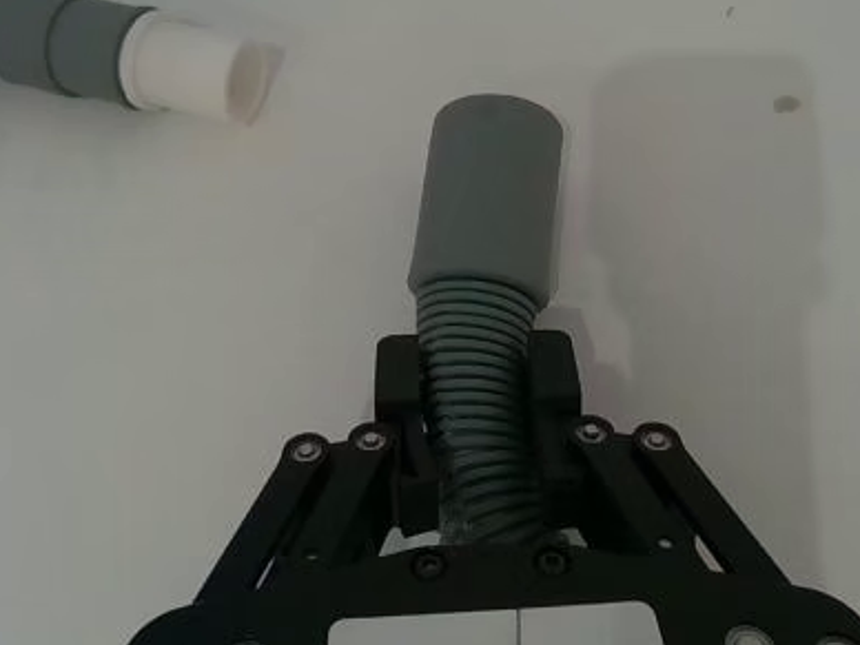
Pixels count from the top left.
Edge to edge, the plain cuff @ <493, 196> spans 2.7 cm.
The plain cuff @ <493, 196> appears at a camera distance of 17.1 cm.
